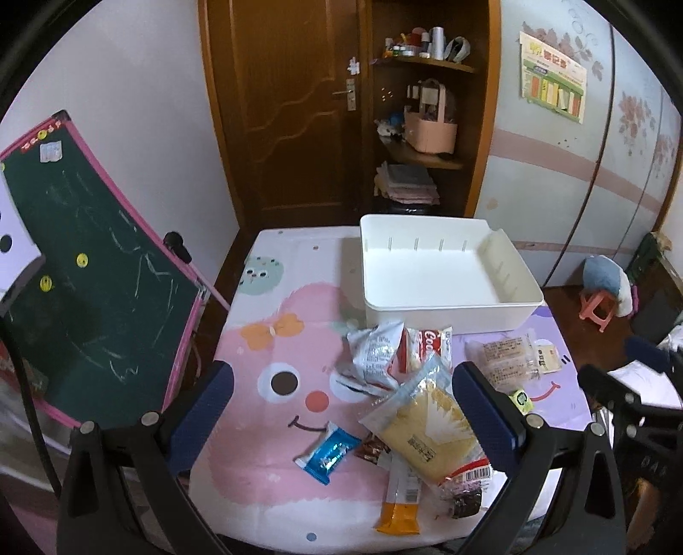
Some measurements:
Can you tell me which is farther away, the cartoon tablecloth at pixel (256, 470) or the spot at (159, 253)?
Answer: The spot at (159, 253).
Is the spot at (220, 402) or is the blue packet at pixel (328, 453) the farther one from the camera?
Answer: The blue packet at pixel (328, 453).
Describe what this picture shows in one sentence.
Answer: A robot's dark grippers reach over a table with a cartoon-patterned cloth, where snack packets lie in front of an empty white bin in a home with a chalkboard, a wooden door and corner shelves.
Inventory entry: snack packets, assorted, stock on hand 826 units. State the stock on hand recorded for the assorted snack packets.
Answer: The recorded stock on hand is 826 units.
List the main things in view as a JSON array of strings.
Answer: ["white bin", "cartoon tablecloth", "snack packets", "chalkboard", "wooden door", "corner shelves", "pink basket", "wardrobe doors", "red stool", "robot grippers"]
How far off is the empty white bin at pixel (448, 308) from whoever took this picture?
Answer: ~34.9cm.
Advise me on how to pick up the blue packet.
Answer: Pinch it gently across its middle so the contents aren't crushed, then lift it straight up.
